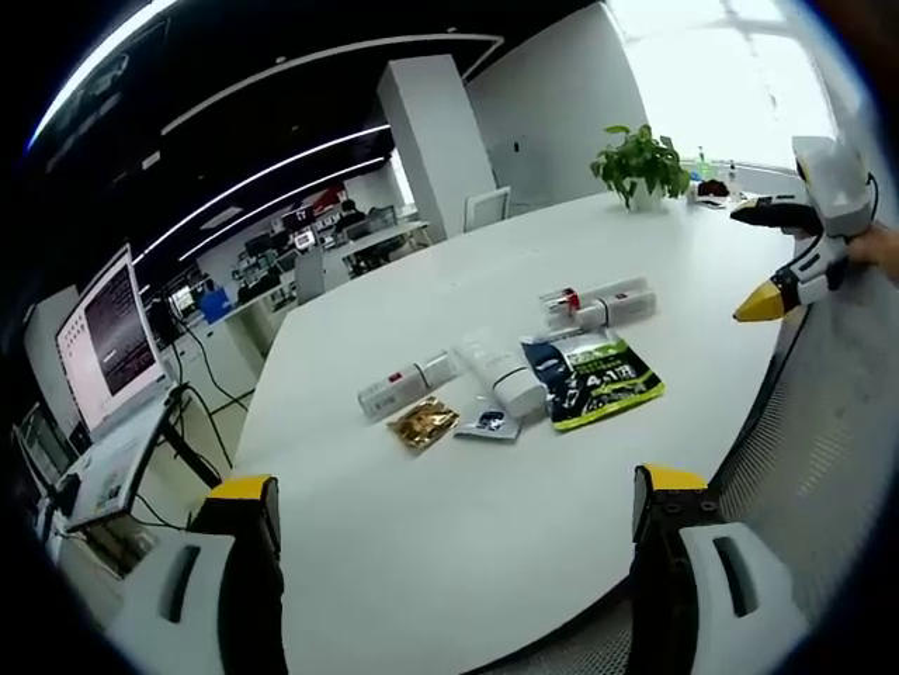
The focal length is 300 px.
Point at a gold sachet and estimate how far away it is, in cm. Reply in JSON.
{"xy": [423, 422], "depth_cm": 30.0}
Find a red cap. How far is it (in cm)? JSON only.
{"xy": [572, 298], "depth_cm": 36.8}
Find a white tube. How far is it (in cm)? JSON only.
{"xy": [500, 374], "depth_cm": 28.9}
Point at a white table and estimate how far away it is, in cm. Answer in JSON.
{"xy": [464, 563], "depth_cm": 16.1}
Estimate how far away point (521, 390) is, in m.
0.260
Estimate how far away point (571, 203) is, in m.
1.294
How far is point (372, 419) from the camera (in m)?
0.331
